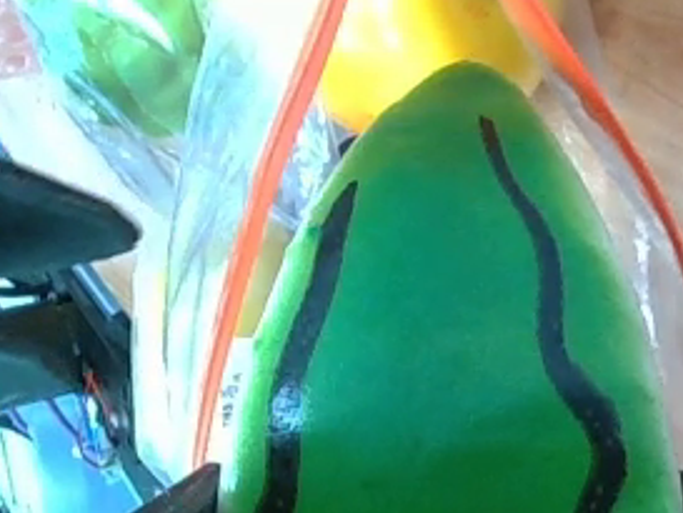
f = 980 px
Please tell me the depth of the spot at pixel (3, 241) as seen from the camera. Use a full sentence.
The depth of the spot at pixel (3, 241) is 11.0 inches.

Report the depth value at the spot at pixel (426, 461). Use a full sentence.
The estimated depth of the spot at pixel (426, 461) from the camera is 4.7 inches.

Does the spot at pixel (231, 188) or the spot at pixel (384, 339) sit farther from the camera? Use a full sentence.
Out of the spot at pixel (231, 188) and the spot at pixel (384, 339), the one further from the camera is the spot at pixel (231, 188).

Estimate the real-world distance between the spot at pixel (426, 461) and the spot at pixel (469, 371). Use a full sentence.
The straight-line distance between the spot at pixel (426, 461) and the spot at pixel (469, 371) is 0.5 inches.

From this vantage point, how far off is the spot at pixel (469, 371)? Use a full sentence.
The spot at pixel (469, 371) lies at roughly 4.8 inches from the camera.

